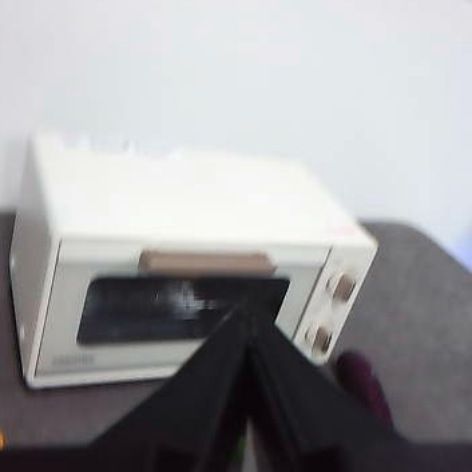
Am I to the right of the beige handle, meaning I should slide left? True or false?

True

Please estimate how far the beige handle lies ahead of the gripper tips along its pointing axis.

Around 39.9 cm

